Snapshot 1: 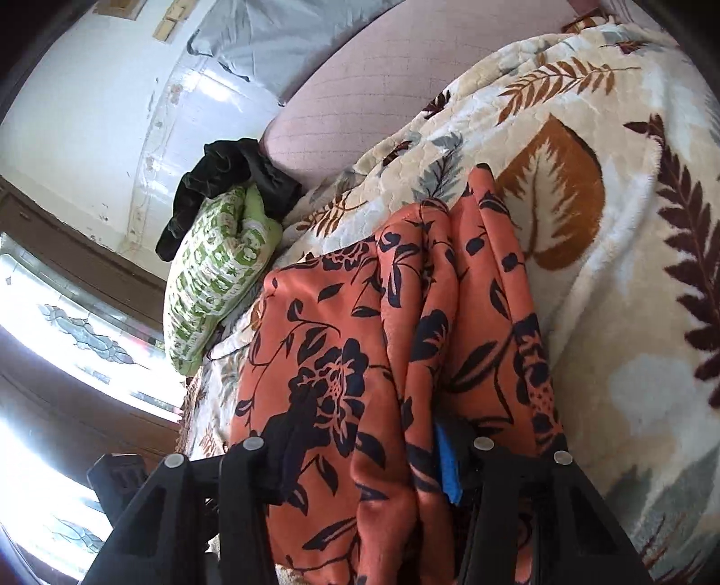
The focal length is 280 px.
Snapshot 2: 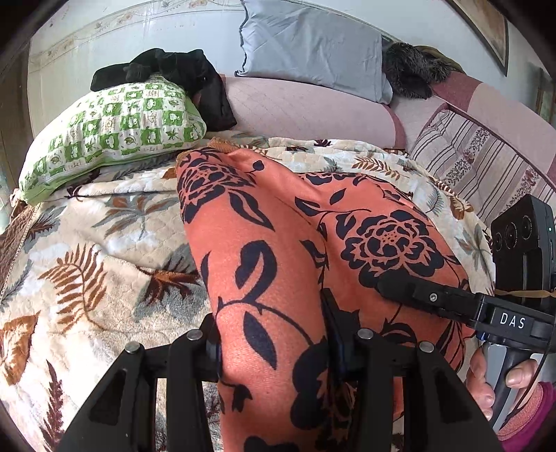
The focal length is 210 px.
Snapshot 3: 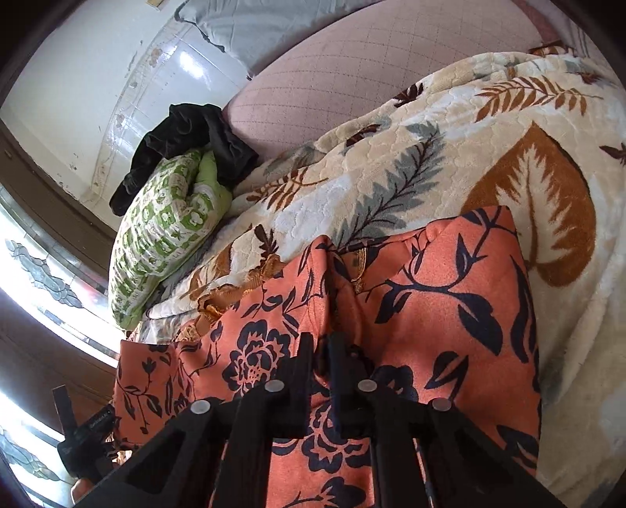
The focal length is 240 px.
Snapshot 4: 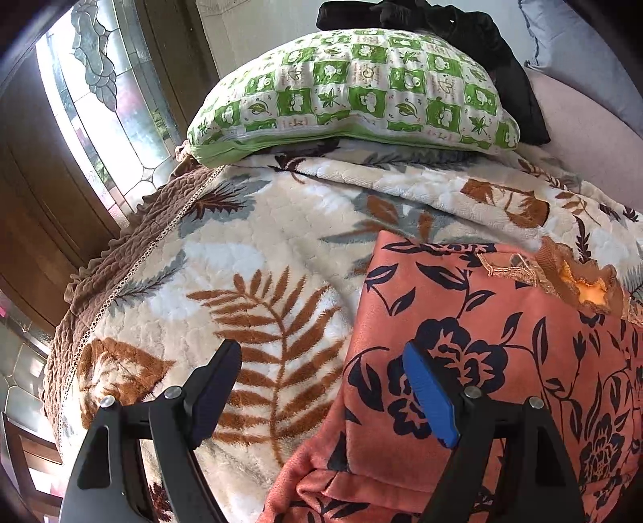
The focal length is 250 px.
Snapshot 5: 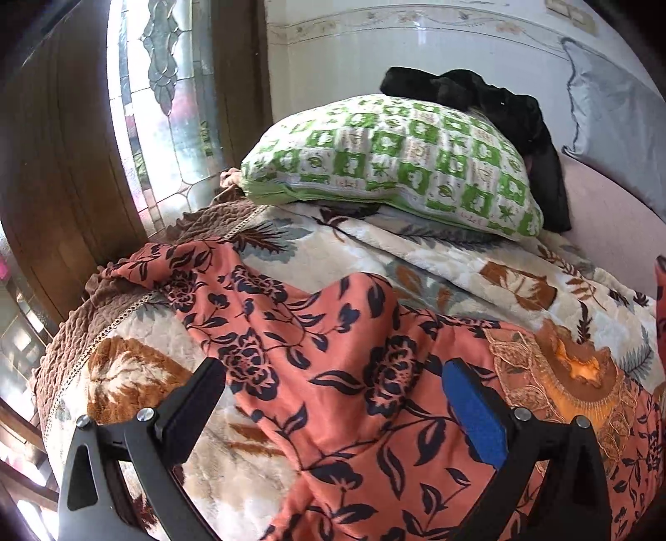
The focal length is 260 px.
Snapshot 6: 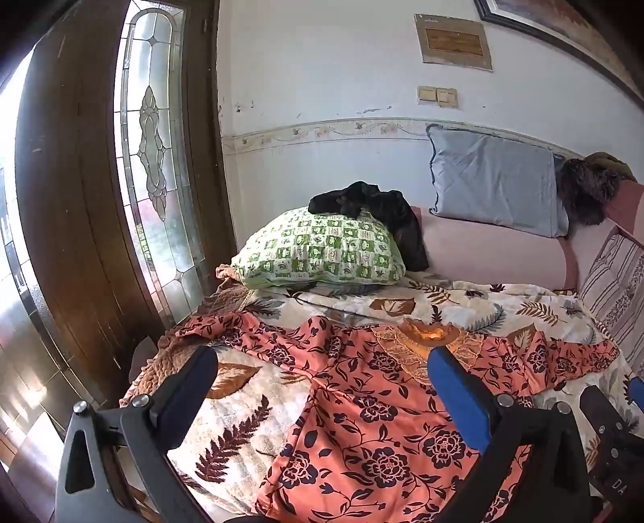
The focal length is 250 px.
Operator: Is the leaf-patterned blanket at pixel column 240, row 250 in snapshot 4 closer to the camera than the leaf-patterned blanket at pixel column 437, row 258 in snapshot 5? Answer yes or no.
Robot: Yes.
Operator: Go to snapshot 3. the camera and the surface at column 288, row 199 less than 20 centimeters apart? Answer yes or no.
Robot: No.
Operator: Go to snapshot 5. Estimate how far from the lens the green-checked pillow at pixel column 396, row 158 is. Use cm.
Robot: Around 31.3 centimeters.
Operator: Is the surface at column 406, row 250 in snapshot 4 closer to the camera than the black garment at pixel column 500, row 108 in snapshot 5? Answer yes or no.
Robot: Yes.
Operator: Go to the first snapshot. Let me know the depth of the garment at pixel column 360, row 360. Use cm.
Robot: Around 13.7 centimeters.
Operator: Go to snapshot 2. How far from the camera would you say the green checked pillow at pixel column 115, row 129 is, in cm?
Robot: Around 29.9 centimeters.
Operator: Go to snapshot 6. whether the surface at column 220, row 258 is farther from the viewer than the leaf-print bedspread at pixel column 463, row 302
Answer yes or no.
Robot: Yes.
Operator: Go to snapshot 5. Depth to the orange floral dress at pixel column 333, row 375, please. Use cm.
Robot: Around 16.3 centimeters.
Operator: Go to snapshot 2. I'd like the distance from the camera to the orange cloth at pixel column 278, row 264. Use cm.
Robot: Around 9.3 centimeters.
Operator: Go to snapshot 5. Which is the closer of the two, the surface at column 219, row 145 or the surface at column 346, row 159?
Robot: The surface at column 346, row 159.
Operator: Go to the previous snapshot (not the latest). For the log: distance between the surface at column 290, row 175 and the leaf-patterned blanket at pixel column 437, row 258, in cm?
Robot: Around 24.4 centimeters.
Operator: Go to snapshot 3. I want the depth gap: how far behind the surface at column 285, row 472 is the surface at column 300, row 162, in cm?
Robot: Around 25.7 centimeters.
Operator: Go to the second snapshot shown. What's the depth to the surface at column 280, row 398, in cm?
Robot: Around 6.2 centimeters.
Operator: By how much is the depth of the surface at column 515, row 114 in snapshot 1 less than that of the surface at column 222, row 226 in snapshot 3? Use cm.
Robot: 24.1 centimeters.
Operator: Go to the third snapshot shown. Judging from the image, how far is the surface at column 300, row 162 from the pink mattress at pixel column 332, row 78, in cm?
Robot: Around 15.5 centimeters.
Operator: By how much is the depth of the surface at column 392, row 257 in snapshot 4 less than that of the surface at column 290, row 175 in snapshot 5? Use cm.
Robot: 18.9 centimeters.
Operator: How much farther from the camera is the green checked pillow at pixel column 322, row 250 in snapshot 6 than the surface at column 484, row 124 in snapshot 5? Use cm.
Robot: 38.8 centimeters.
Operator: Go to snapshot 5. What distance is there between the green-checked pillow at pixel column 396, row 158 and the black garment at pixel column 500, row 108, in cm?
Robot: Around 29.9 centimeters.
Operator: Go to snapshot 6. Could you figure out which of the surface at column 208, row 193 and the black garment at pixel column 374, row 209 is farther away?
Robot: The surface at column 208, row 193.
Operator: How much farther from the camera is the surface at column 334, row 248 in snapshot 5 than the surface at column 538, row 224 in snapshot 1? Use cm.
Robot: 18.6 centimeters.
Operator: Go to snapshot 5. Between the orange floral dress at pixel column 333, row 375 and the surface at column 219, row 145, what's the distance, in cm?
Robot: Around 87.4 centimeters.
